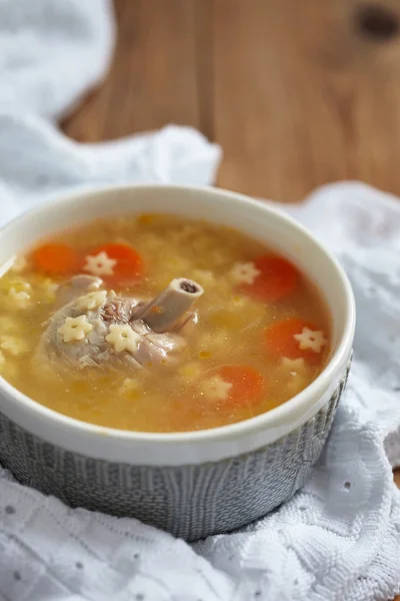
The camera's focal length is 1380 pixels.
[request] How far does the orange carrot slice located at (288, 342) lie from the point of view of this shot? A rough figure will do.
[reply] Roughly 0.47 meters
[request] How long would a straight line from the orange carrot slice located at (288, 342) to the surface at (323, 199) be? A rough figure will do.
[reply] Roughly 0.15 meters
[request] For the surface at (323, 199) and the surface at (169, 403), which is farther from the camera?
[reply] The surface at (323, 199)
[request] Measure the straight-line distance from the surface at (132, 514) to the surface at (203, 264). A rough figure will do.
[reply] Roughly 0.11 meters
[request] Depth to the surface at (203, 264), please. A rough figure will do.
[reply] Roughly 0.51 meters
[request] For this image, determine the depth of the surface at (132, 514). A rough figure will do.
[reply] Roughly 0.44 meters
